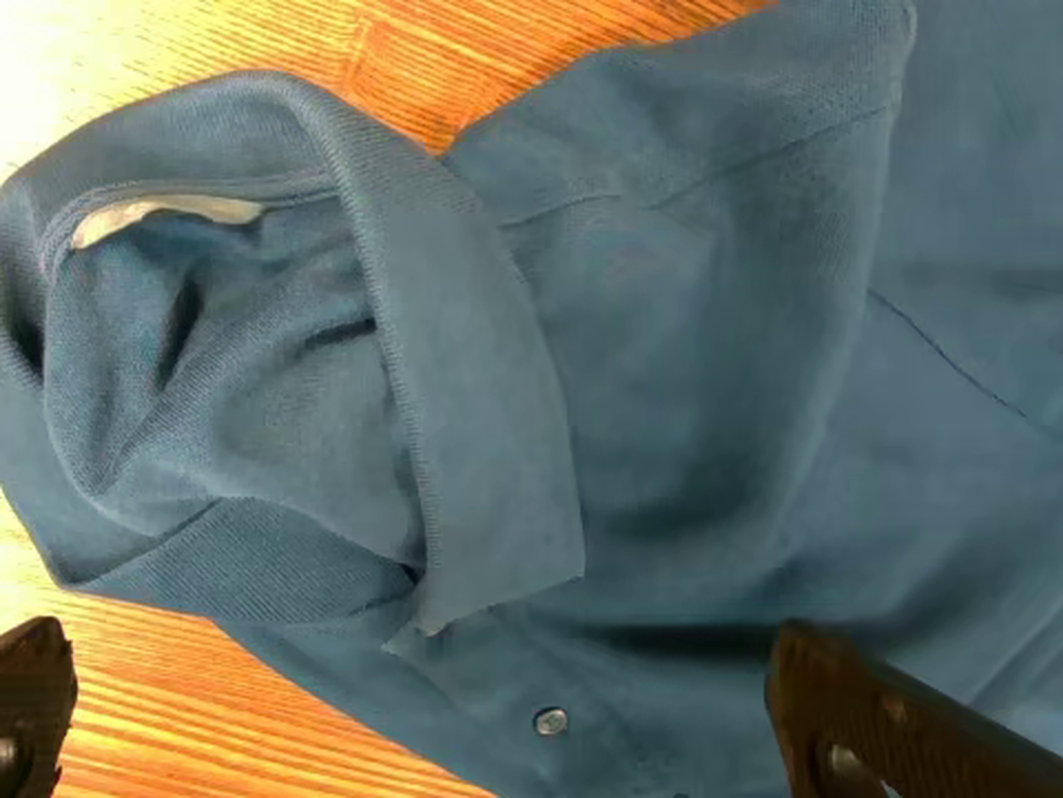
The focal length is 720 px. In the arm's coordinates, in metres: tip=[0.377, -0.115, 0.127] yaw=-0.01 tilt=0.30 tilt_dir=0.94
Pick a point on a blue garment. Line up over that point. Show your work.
Blue garment: pixel (554, 402)
Spot straight below the gripper: (354, 437)
Gap right in the picture ≈ 0.062 m
Gap up in the picture ≈ 0.006 m
Picture right, in the arm's axes = (cos(yaw), sin(yaw)) = (cos(-0.01), sin(-0.01)) = (1.000, -0.010)
Picture up, in the arm's axes = (-sin(yaw), cos(yaw)) = (0.010, 1.000)
Move = gap right × picture right + gap up × picture up = 0.062 × (1.000, -0.010) + 0.006 × (0.010, 1.000) = (0.062, 0.005) m
Goal = tip + move = (0.377, -0.115) + (0.062, 0.005) = (0.439, -0.110) m
Length of the move = √(0.062² + 0.005²) = 0.062 m
Lined up already (within 0.02 m)? 0.062 ≥ 0.02, so no
